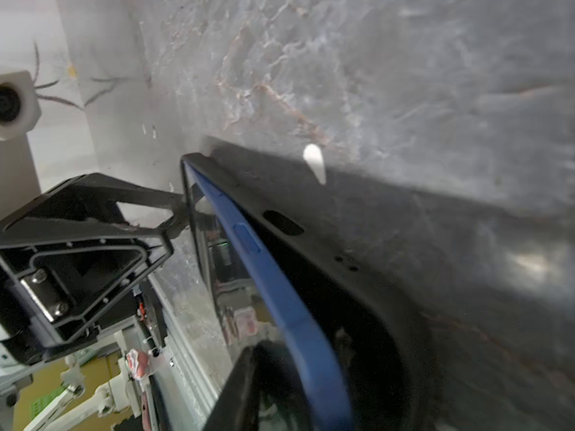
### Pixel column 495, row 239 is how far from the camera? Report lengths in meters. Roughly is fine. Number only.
0.06

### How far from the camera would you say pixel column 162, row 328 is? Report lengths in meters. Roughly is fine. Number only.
0.45

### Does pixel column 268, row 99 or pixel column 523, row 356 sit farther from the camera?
pixel column 268, row 99

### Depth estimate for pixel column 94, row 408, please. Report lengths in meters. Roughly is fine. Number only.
1.29

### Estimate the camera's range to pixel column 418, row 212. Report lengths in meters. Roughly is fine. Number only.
0.08

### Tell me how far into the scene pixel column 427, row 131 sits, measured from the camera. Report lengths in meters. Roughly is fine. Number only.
0.07

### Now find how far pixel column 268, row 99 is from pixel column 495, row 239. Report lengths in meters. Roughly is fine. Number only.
0.08

